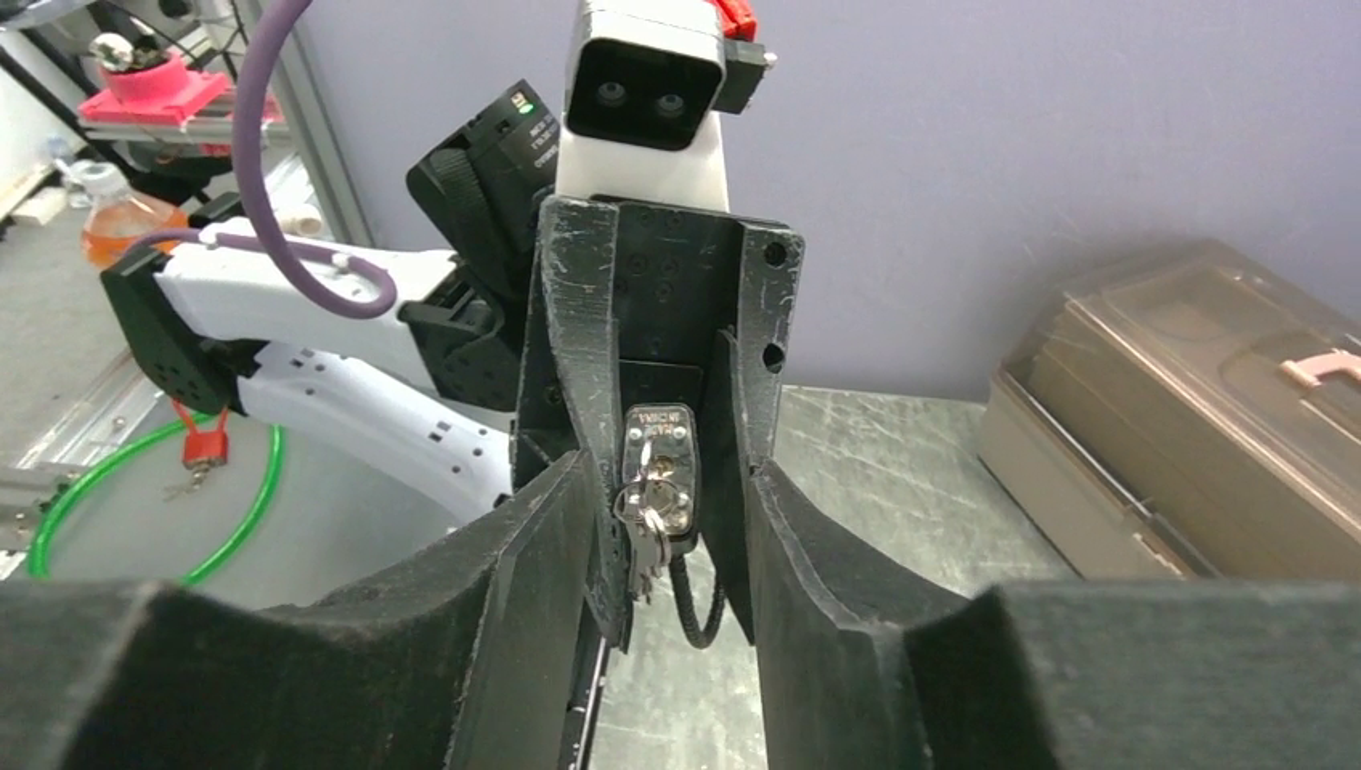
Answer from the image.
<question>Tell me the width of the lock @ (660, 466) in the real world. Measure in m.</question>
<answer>0.019 metres, roughly.</answer>
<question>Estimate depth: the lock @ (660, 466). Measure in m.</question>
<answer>0.166 metres.</answer>
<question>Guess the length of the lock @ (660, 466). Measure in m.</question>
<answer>I make the lock @ (660, 466) about 0.028 metres.</answer>
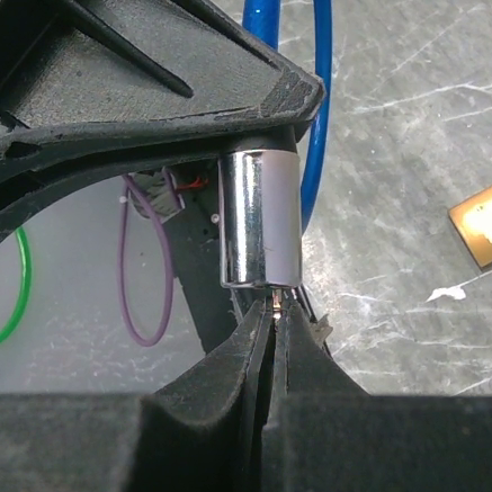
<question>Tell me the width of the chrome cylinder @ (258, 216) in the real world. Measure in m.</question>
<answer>0.024 metres, roughly.</answer>
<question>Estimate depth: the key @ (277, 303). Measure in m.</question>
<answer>0.136 metres.</answer>
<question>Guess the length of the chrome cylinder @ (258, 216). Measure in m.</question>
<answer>I make the chrome cylinder @ (258, 216) about 0.040 metres.</answer>
